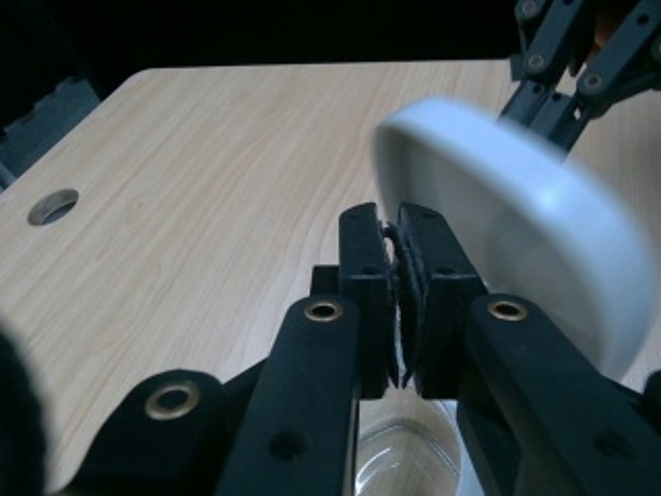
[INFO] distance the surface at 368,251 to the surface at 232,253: 10 inches
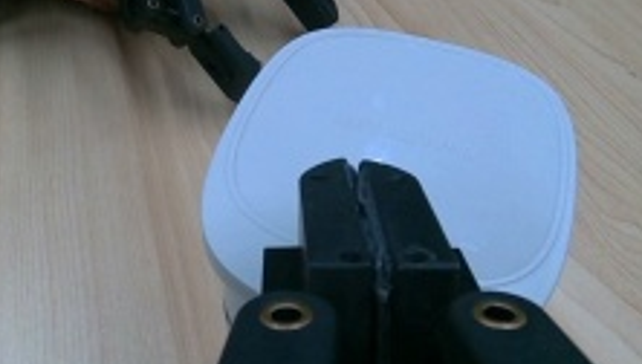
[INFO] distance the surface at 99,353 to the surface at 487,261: 6 inches
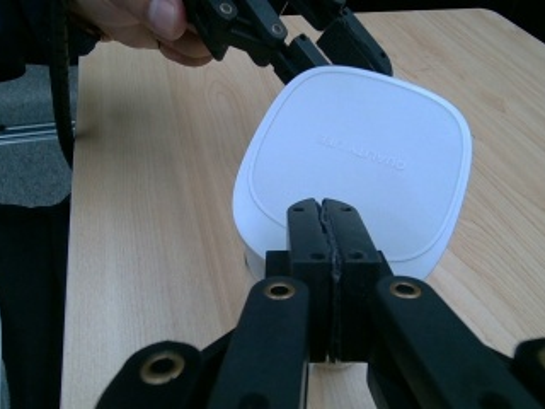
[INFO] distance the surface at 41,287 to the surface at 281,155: 9 inches
